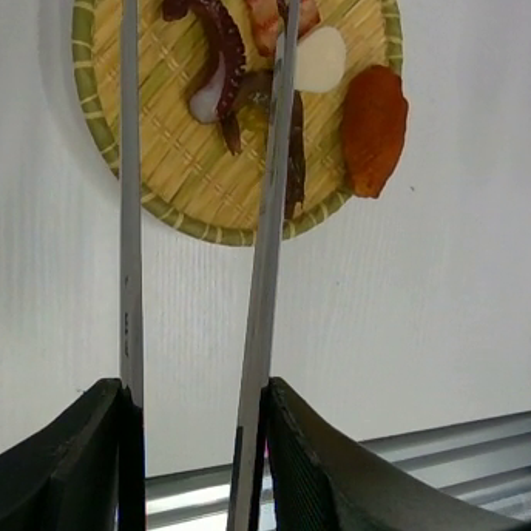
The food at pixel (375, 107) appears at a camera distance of 311 mm.
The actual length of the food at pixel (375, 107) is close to 70 mm.
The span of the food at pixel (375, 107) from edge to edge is 31 mm.
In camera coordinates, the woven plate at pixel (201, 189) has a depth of 298 mm.
